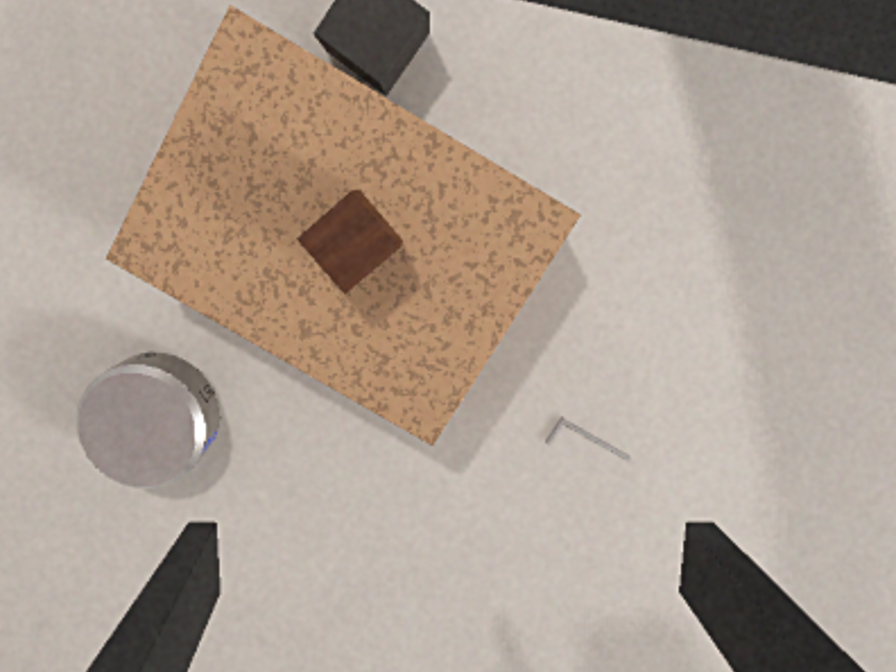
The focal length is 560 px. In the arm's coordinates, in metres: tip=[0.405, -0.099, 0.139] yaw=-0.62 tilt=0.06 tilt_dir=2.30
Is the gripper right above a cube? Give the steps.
Cube: at (351, 240)
Where the gripper would land: (434, 305)
Error right in the image ≈ -0.040 m
Error up in the image ≈ 0.038 m
Image right, in the arm's axes = (cos(yaw), sin(yaw)) = (cos(-0.62), sin(-0.62)) = (0.814, -0.581)
Image up, in the arm's axes = (-sin(yaw), cos(yaw)) = (0.581, 0.814)
Move = error right * image right + error up * image up = -0.040 * (0.814, -0.581) + 0.038 * (0.581, 0.814) = (-0.010, 0.054) m
Target = tip + move = (0.405, -0.099) + (-0.010, 0.054) = (0.395, -0.045) m
Distance to move = sqrt((-0.010)^2 + 0.054^2) = 0.055 m
Lined up (within 0.02 m)? 0.055 >= 0.02, so no
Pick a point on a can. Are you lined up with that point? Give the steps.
Can: at (148, 419)
Where the gripper would land: (434, 305)
Error right in the image ≈ -0.179 m
Error up in the image ≈ -0.083 m
Image right, in the arm's axes = (cos(yaw), sin(yaw)) = (cos(-0.62), sin(-0.62)) = (0.814, -0.581)
Image up, in the arm's axes = (-sin(yaw), cos(yaw)) = (0.581, 0.814)
Move = error right * image right + error up * image up = -0.179 * (0.814, -0.581) + (-0.083) * (0.581, 0.814) = (-0.194, 0.036) m
Target = tip + move = (0.405, -0.099) + (-0.194, 0.036) = (0.211, -0.063) m
Distance to move = sqrt((-0.194)^2 + 0.036^2) = 0.197 m
Lined up (within 0.02 m)? 0.197 >= 0.02, so no
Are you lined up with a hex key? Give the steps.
Hex key: at (587, 435)
Where the gripper would land: (434, 305)
Error right in the image ≈ 0.104 m
Error up in the image ≈ -0.101 m
Image right, in the arm's axes = (cos(yaw), sin(yaw)) = (cos(-0.62), sin(-0.62)) = (0.814, -0.581)
Image up, in the arm's axes = (-sin(yaw), cos(yaw)) = (0.581, 0.814)
Move = error right * image right + error up * image up = 0.104 * (0.814, -0.581) + (-0.101) * (0.581, 0.814) = (0.026, -0.143) m
Target = tip + move = (0.405, -0.099) + (0.026, -0.143) = (0.431, -0.242) m
Distance to move = sqrt(0.026^2 + (-0.143)^2) = 0.145 m
Lined up (within 0.02 m)? 0.145 >= 0.02, so no
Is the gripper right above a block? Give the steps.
Block: at (374, 28)
Where the gripper would land: (434, 305)
Error right in the image ≈ -0.034 m
Error up in the image ≈ 0.147 m
Image right, in the arm's axes = (cos(yaw), sin(yaw)) = (cos(-0.62), sin(-0.62)) = (0.814, -0.581)
Image up, in the arm's axes = (-sin(yaw), cos(yaw)) = (0.581, 0.814)
Move = error right * image right + error up * image up = -0.034 * (0.814, -0.581) + 0.147 * (0.581, 0.814) = (0.058, 0.139) m
Target = tip + move = (0.405, -0.099) + (0.058, 0.139) = (0.463, 0.040) m
Distance to move = sqrt(0.058^2 + 0.139^2) = 0.151 m
Lined up (within 0.02 m)? 0.151 >= 0.02, so no
